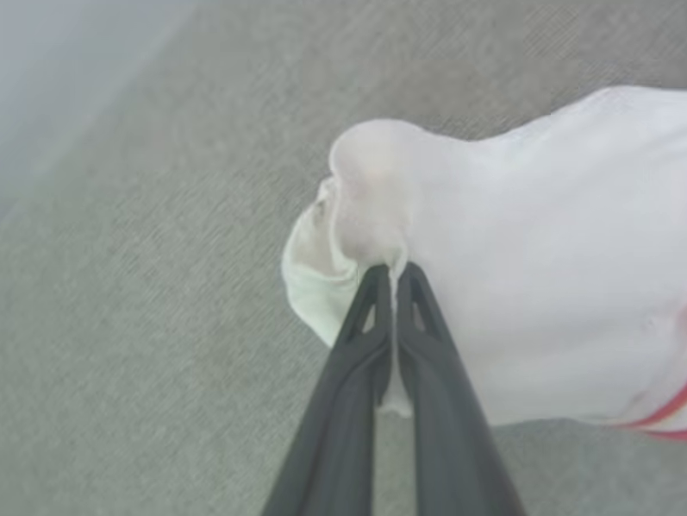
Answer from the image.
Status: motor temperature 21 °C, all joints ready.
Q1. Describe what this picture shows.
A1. A dark two-fingered gripper is pinching a piece of white fabric with red stripes near one edge, above a plain greyish surface.

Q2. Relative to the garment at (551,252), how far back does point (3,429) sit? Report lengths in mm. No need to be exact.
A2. 109 mm

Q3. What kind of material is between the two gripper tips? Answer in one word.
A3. Fabric

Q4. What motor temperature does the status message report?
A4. The reported motor temperature is 21 °C.

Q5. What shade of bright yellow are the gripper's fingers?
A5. The gripper's fingers are dark grey, not yellow.

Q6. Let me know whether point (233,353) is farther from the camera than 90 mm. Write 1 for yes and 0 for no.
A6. 1

